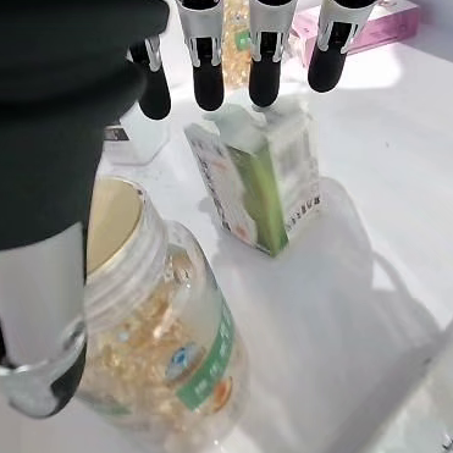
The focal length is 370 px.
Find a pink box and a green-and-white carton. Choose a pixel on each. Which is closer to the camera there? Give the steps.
Pink box: pixel (392, 22), depth: about 33.9 cm
Green-and-white carton: pixel (257, 161), depth: about 15.4 cm
Compare the depths: 15.4 < 33.9
Closer: green-and-white carton
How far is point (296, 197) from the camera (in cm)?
18.2
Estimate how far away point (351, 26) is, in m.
0.134
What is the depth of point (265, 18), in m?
0.138
